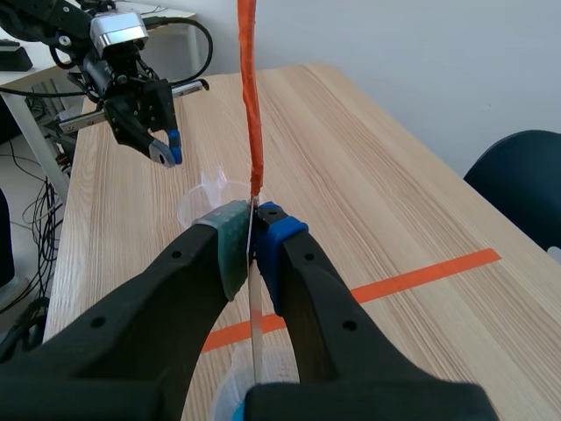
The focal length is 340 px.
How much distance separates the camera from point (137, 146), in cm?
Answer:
36.6 cm.
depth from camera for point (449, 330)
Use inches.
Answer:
14.5 in.
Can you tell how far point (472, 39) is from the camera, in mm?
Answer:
835 mm.
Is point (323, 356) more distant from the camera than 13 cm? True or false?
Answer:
False.
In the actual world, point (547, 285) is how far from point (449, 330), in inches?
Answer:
5.9 in.
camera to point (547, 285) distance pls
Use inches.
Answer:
16.1 in.
